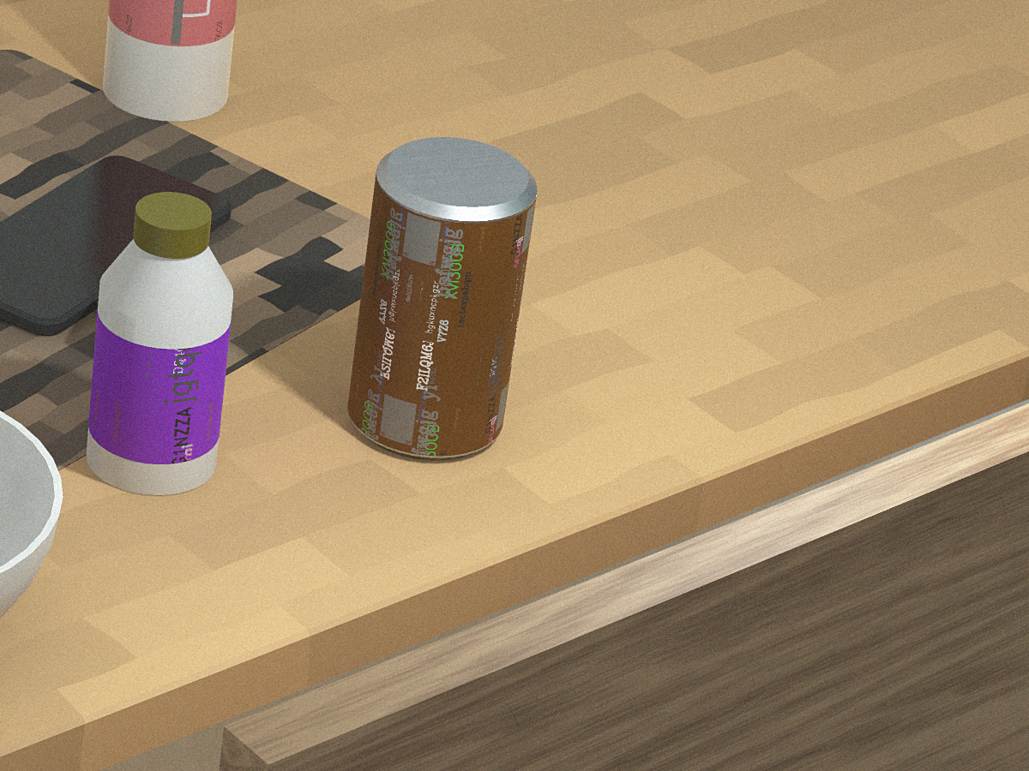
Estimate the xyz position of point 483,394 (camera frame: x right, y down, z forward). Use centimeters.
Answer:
(-1.3, 0.4, 157.9)

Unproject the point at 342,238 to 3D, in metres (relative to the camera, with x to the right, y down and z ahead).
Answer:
(-0.078, -0.067, 1.738)

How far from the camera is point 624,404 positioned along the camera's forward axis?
164.8cm

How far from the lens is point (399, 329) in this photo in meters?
1.558

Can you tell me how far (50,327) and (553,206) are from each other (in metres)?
0.274

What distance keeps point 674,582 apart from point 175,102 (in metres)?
0.730

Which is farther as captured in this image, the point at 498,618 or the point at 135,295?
the point at 135,295

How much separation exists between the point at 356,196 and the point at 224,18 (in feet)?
0.357

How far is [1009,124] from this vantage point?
1920 mm

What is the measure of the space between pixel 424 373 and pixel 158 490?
0.391ft

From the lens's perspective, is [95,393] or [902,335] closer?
[95,393]

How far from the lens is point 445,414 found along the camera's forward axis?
5.169 feet

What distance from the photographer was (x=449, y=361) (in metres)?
1.562

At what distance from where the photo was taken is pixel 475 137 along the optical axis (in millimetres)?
1838

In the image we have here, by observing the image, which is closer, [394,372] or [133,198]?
[394,372]

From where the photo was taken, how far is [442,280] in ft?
5.056

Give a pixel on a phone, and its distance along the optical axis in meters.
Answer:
(78, 241), 1.690 meters

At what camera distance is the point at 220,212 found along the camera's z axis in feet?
5.673
